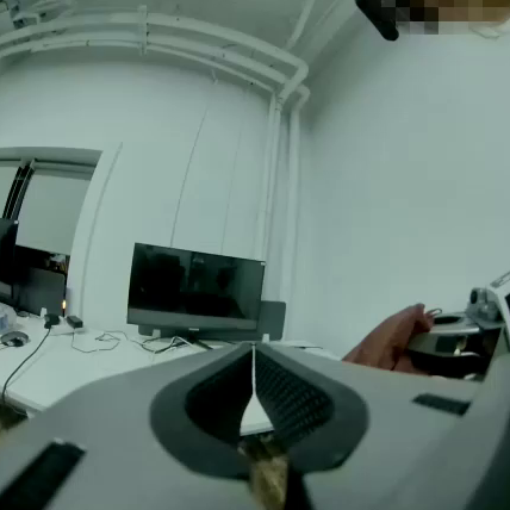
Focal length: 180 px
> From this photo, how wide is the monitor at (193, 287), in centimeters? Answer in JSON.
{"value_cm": 36.4}
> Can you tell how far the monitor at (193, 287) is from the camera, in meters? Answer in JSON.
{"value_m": 0.777}
